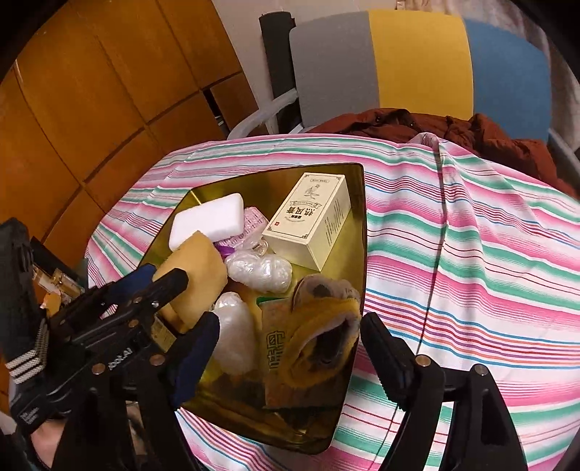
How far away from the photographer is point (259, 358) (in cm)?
16.9

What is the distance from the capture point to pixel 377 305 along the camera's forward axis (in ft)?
0.610

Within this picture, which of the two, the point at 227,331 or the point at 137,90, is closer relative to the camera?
the point at 227,331

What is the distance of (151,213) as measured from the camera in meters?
0.450

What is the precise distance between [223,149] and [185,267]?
0.471 metres

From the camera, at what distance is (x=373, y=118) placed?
1.615 ft

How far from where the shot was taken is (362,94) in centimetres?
66.8

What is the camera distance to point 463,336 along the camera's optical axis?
0.141 meters

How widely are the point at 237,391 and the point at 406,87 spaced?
3.103 ft

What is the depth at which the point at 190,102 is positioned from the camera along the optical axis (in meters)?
0.854

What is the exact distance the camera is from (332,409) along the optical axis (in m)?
0.141

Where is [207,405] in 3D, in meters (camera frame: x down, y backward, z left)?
(0.144, -0.168, 0.079)

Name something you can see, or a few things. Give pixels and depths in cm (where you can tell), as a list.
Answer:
- striped cloth (471, 272): 16.6 cm
- gold tray (356, 231): 23.9 cm
- yellow knit glove (322, 340)

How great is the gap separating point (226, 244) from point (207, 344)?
16.4 centimetres

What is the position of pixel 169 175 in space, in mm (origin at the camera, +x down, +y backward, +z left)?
(-229, -553, 347)

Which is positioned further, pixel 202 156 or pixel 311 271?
pixel 202 156

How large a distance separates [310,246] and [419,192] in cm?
17.4

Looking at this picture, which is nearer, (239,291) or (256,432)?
(256,432)
